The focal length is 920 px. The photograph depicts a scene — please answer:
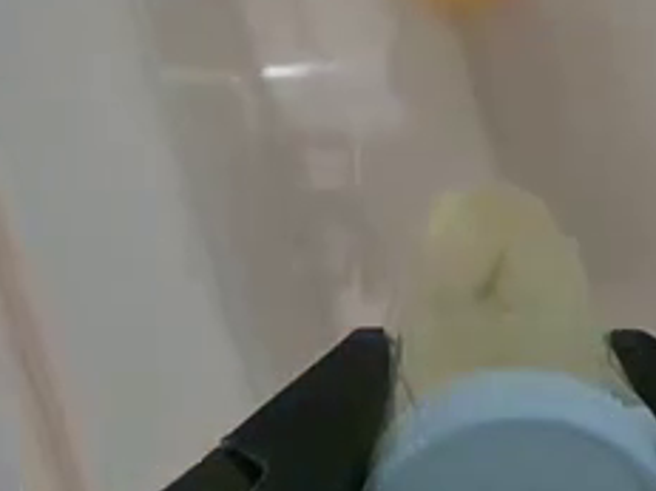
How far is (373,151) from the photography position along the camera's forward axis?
0.528 feet

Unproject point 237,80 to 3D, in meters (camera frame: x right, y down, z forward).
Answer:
(-0.015, -0.029, 0.162)

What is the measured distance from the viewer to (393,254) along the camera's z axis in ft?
0.54

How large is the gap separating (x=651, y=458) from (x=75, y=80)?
0.13m

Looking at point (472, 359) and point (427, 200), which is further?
point (427, 200)

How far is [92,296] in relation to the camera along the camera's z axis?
17.3cm

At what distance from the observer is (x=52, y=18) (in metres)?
0.17

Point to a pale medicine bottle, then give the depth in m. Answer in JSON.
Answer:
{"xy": [512, 458], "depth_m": 0.071}

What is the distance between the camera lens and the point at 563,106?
155 millimetres

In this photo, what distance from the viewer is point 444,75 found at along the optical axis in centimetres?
15.7

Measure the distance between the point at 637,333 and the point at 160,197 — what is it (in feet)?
0.31

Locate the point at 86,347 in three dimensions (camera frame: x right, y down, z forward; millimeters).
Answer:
(-44, 19, 175)

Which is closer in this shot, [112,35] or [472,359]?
[472,359]

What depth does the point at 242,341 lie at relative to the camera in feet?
0.56

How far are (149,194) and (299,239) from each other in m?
0.03

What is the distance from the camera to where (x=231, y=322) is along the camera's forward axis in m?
0.17

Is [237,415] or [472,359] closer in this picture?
[472,359]
